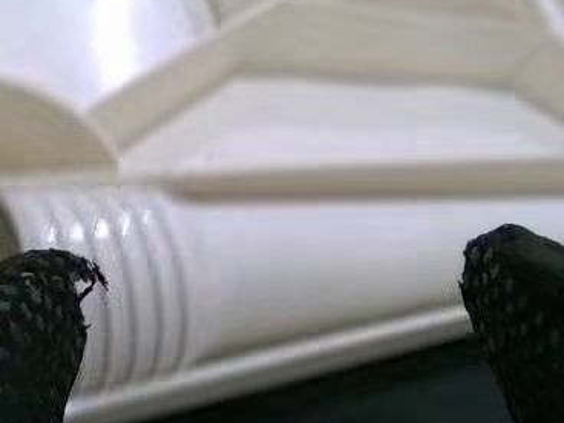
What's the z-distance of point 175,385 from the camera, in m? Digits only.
0.142
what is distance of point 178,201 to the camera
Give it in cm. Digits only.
14.7
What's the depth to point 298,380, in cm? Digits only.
18.8
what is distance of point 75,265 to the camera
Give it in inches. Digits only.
3.8
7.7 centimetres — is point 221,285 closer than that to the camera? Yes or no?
no
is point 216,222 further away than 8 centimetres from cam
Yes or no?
yes
